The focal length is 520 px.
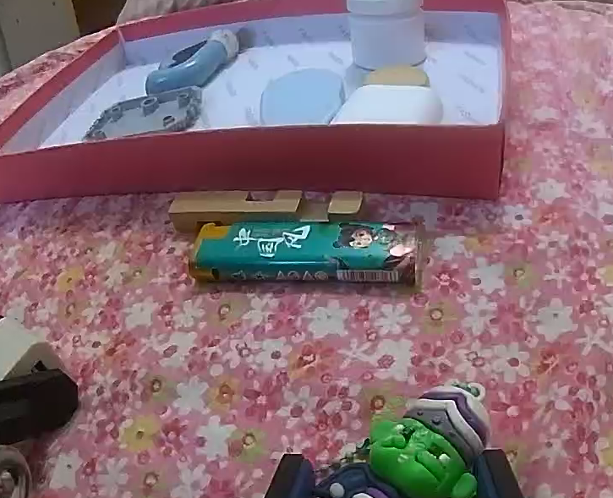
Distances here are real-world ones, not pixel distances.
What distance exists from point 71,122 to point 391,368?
28.6cm

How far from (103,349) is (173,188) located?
8.2cm

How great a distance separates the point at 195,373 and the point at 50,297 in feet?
0.287

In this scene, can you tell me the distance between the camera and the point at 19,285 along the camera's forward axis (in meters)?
0.208

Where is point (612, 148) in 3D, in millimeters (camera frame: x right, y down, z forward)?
(127, -48, 192)

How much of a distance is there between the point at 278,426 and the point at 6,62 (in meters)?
1.871

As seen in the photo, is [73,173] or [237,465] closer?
[237,465]

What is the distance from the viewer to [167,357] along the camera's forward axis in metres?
0.162

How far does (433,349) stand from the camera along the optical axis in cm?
14.2

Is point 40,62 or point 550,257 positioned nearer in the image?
point 550,257

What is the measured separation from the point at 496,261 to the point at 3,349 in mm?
164

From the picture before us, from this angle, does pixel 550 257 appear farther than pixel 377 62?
No

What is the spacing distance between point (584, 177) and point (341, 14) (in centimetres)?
20.5

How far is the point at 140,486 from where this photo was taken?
131mm

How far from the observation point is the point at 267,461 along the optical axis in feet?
0.424

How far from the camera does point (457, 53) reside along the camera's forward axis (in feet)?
0.916

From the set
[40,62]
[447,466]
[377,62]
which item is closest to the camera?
[447,466]

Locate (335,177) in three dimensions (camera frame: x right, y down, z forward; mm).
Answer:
(10, -27, 195)

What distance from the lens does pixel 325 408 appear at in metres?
0.137

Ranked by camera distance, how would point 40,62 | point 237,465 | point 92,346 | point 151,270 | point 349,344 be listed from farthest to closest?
point 40,62 > point 151,270 > point 92,346 > point 349,344 > point 237,465

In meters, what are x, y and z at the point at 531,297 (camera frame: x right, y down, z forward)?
(0.068, 0.014, 0.147)

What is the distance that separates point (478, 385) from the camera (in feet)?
0.429

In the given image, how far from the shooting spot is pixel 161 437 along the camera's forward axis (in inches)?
5.57
